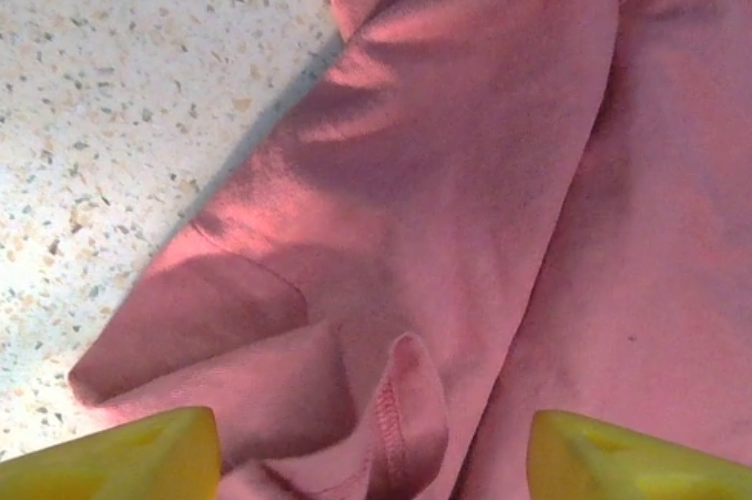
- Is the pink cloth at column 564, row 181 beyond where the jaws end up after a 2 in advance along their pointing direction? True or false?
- true
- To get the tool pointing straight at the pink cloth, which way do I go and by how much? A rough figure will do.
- 2 in right, 0 in up
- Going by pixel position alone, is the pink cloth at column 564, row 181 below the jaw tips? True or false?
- false
